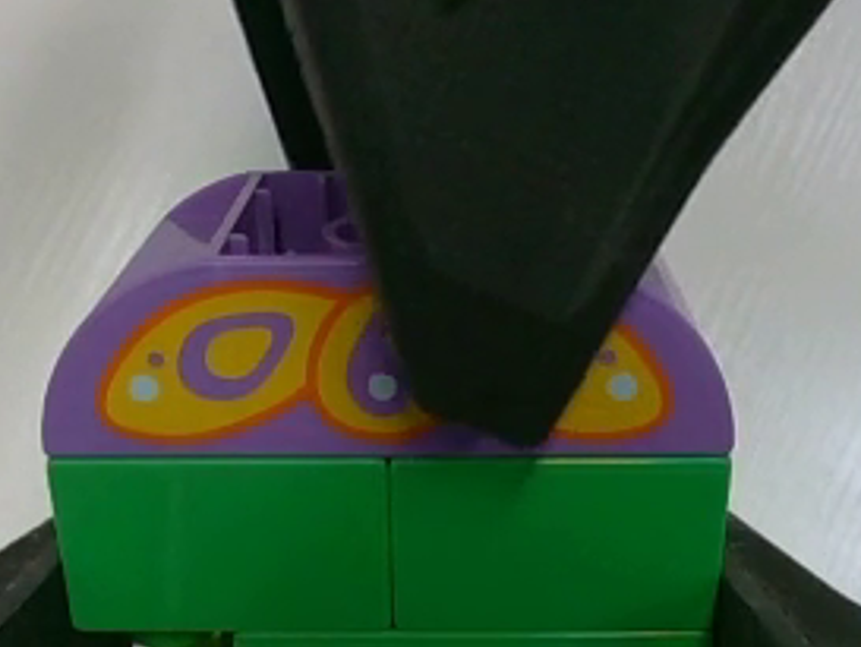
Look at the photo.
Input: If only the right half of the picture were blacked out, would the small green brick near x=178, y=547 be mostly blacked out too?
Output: no
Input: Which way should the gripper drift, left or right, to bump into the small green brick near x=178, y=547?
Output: left
